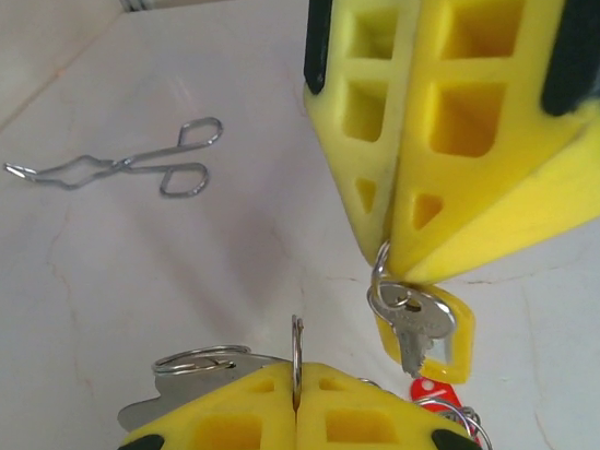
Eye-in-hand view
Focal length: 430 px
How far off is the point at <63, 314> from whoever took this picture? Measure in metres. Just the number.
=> 0.325
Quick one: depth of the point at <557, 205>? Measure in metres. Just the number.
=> 0.063
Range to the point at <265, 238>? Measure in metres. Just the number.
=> 0.324
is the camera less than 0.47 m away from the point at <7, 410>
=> Yep
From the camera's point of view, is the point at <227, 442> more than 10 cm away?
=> Nope
